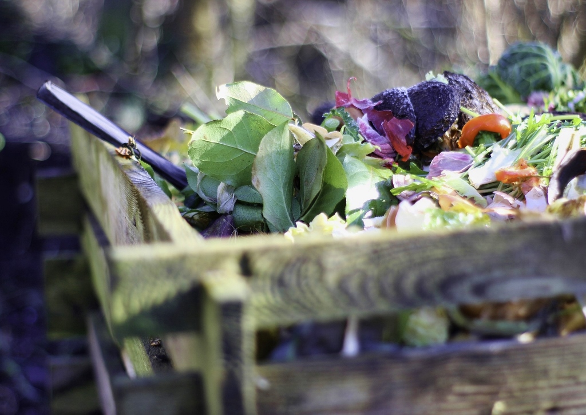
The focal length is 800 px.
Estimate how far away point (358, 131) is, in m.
0.98
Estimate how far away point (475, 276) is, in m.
0.69
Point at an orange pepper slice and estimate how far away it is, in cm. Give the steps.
Location: (484, 126)
Edges: (460, 135), (508, 120)
Span in pixels = sqrt((508 - 460)^2 + (135 - 120)^2) = 50 px
True span ≈ 6.2 cm
Distance = focal length * true span / span in pixels = 800 * 6.2 / 50 = 99.2 cm
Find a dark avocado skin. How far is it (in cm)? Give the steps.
Location: (434, 111)
Edges: (423, 149), (440, 82)
Span in pixels = sqrt((440 - 423)^2 + (149 - 82)^2) = 69 px
True span ≈ 8.5 cm
Distance = focal length * true span / span in pixels = 800 * 8.5 / 69 = 98.6 cm
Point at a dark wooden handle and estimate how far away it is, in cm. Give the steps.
Location: (107, 130)
Edges: (40, 88), (187, 183)
Span in pixels = sqrt((187 - 40)^2 + (183 - 88)^2) = 175 px
True span ≈ 22.3 cm
Distance = focal length * true span / span in pixels = 800 * 22.3 / 175 = 101.9 cm
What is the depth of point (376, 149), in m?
0.96
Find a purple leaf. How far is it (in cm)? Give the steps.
Location: (449, 163)
Edges: (430, 168), (472, 159)
Span in pixels = sqrt((472 - 430)^2 + (168 - 159)^2) = 43 px
True span ≈ 5.2 cm
Distance = focal length * true span / span in pixels = 800 * 5.2 / 43 = 96.7 cm
